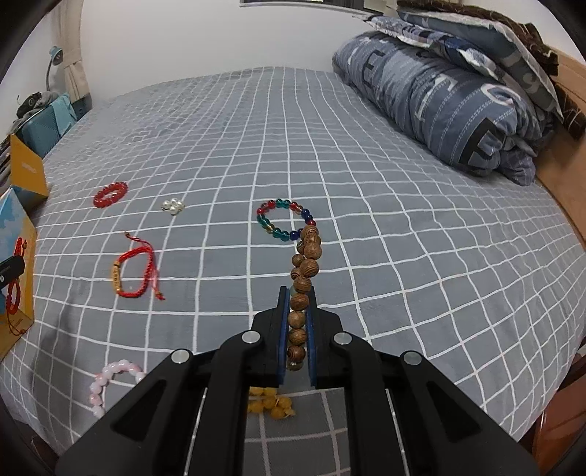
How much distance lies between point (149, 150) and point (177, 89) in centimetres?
59.7

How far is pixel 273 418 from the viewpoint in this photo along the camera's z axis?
125 millimetres

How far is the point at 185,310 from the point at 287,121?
51.4 cm

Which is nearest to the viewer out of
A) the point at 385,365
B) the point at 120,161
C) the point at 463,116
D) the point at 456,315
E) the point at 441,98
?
the point at 385,365

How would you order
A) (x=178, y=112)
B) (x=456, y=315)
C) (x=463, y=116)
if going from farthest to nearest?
(x=178, y=112)
(x=463, y=116)
(x=456, y=315)

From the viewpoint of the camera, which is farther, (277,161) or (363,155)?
(363,155)

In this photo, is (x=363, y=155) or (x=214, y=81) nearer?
(x=363, y=155)

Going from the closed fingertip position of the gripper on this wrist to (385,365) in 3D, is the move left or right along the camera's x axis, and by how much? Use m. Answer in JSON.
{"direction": "right", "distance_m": 0.028}

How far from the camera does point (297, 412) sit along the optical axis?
0.13 meters

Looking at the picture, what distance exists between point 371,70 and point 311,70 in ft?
1.40

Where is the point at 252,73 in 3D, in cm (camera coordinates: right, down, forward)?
(-20.9, -75.2, 81.0)

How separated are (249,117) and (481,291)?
63.3 centimetres

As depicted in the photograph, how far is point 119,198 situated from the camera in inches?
11.13

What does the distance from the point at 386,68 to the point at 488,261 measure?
601 mm

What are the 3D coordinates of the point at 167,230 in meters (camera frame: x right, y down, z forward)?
(-0.158, -0.010, 0.238)

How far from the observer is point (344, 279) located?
0.21m

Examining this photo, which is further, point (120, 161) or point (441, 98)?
point (120, 161)

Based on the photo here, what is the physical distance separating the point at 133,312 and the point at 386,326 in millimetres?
239

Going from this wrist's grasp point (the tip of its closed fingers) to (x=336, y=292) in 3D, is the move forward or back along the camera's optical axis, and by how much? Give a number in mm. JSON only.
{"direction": "forward", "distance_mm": 74}

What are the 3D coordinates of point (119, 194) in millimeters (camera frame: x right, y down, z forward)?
(-299, -74, 285)

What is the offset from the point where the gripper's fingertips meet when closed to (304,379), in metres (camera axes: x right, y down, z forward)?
(0.003, 0.071, 0.020)

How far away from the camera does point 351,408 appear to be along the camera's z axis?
4.5 cm

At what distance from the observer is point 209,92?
70.9cm

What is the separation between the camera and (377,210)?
0.912ft

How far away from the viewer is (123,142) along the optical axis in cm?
46.3

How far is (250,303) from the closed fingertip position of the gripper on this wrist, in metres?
0.08

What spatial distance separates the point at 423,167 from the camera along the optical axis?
37.7 cm
